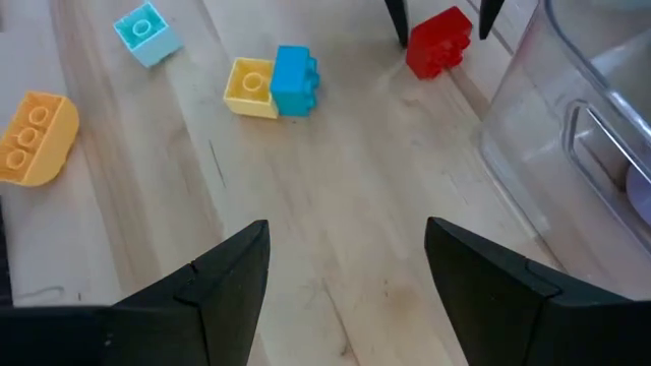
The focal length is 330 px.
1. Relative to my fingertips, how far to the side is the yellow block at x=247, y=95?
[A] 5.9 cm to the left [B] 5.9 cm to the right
[A]
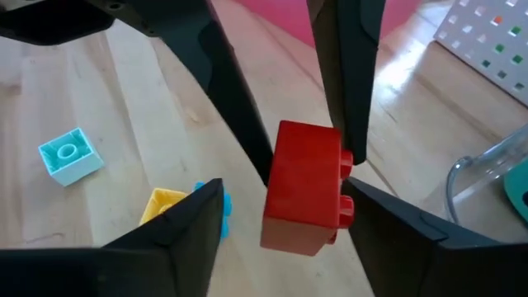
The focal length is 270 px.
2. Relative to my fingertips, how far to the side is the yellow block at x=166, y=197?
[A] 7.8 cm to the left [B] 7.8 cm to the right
[A]
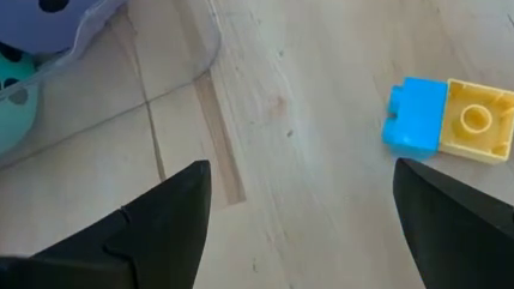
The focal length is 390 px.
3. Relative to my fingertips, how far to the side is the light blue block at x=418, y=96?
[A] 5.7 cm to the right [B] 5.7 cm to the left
[A]
